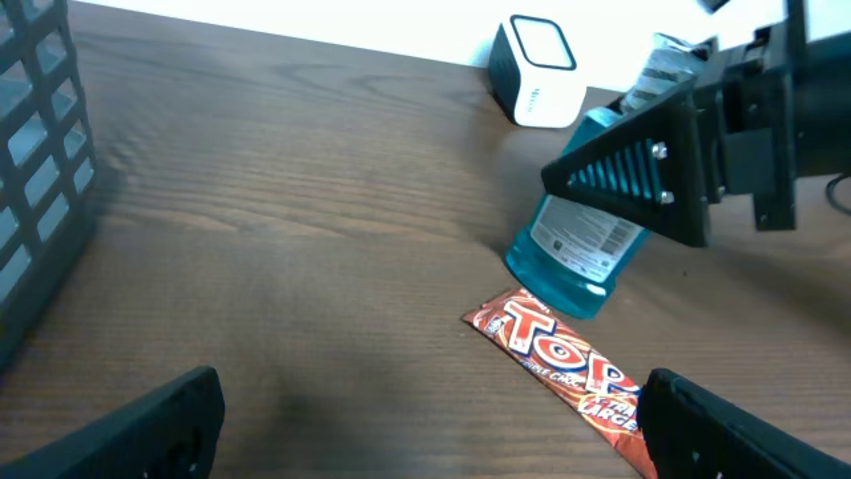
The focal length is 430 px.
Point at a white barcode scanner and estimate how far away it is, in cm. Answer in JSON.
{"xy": [536, 80], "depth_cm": 46.5}
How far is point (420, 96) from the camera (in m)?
0.503
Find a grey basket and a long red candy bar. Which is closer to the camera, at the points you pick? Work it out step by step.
Grey basket: pixel (45, 132), depth ~ 19.5 cm
Long red candy bar: pixel (512, 318), depth ~ 28.4 cm
Comparison: 19.5 < 28.4
Closer to the camera: grey basket
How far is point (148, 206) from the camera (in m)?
0.299
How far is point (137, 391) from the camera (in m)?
0.214
